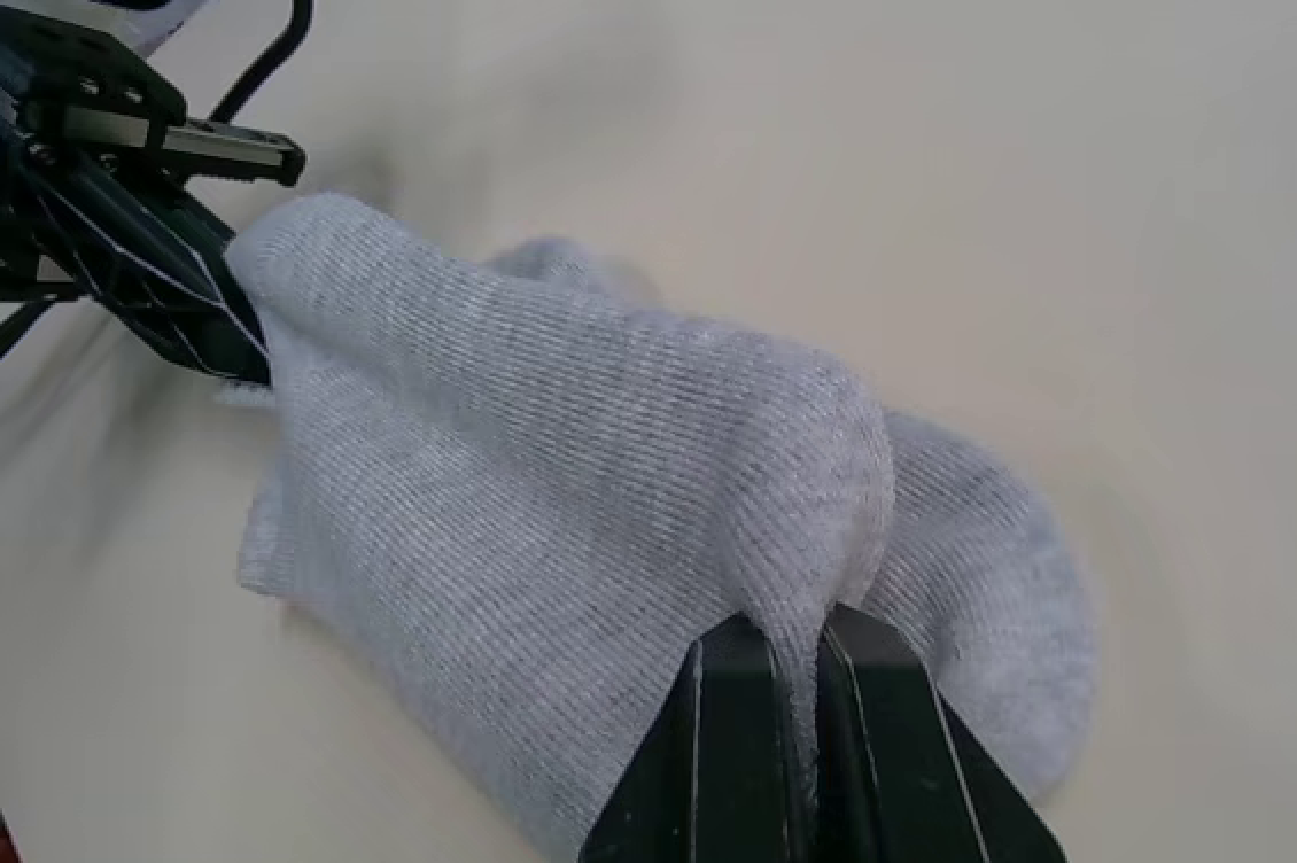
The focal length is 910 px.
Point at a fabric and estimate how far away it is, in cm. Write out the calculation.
Pixel: (538, 476)
Endpoints: (516, 816), (729, 325)
Apparent size = sqrt((729 - 516)^2 + (816 - 325)^2) = 535 px
Actual size ≈ 7.0 cm
Depth = focal length * actual size / apparent size = 910 * 7.0 / 535 = 11.9 cm
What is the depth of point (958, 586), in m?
0.103
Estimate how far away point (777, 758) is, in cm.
6.8
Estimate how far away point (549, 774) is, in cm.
11.2
